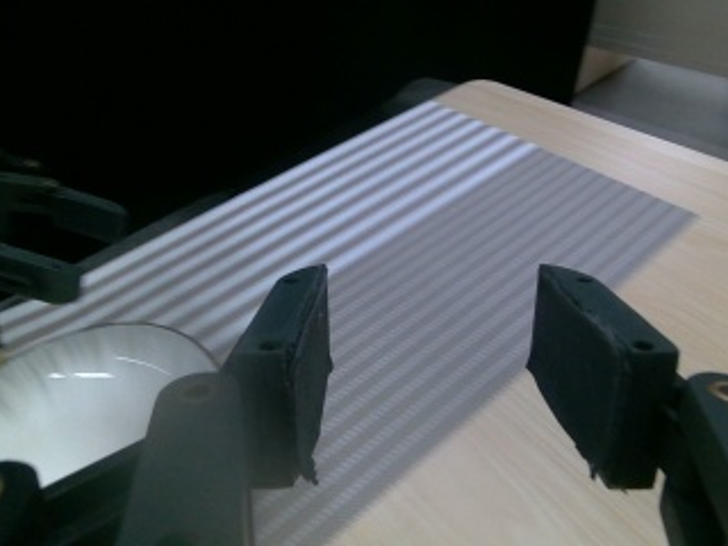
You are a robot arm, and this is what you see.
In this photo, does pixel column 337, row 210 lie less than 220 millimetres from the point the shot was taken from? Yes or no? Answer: No
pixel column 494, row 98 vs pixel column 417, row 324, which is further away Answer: Pixel column 494, row 98
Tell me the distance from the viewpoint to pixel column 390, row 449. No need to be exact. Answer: 267 millimetres
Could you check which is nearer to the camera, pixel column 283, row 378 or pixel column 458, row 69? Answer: Pixel column 283, row 378
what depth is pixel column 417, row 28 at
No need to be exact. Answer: 1505 millimetres
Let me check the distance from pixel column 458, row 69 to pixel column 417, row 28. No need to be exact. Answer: 196 millimetres
